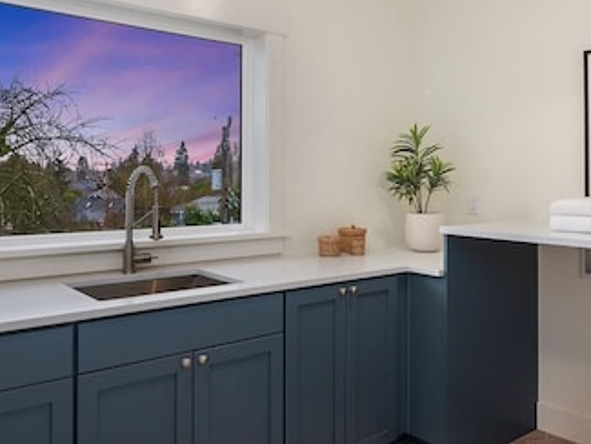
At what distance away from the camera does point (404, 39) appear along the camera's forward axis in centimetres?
352

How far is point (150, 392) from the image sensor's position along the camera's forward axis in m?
1.90

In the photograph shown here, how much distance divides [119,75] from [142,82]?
11cm

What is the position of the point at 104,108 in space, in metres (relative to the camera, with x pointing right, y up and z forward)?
(-0.79, 0.47, 2.60)

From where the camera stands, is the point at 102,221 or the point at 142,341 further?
the point at 102,221

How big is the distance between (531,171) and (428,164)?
24.6 inches

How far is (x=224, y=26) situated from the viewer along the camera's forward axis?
2848mm

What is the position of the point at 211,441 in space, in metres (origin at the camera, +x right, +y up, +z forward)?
(-0.28, -0.75, 2.04)

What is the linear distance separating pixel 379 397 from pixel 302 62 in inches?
65.6

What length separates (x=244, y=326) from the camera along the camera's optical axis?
6.97ft

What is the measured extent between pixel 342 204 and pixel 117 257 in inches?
49.5

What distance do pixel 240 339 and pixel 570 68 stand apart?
1.98m

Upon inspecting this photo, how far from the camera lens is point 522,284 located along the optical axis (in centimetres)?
282

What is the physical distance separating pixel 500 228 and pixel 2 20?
204cm

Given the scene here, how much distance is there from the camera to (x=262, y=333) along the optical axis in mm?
2174

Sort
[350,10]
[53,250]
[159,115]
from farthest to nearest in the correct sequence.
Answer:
[350,10] → [159,115] → [53,250]

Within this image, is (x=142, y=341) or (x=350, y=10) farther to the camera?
(x=350, y=10)

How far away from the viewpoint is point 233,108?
2980 millimetres

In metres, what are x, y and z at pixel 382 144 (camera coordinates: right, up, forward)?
(0.50, 0.44, 3.43)

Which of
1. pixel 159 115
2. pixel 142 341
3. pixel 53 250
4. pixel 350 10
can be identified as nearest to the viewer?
pixel 142 341

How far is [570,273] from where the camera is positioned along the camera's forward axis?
2800 millimetres

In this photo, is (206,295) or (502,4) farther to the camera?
(502,4)

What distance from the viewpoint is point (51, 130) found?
2.47 m
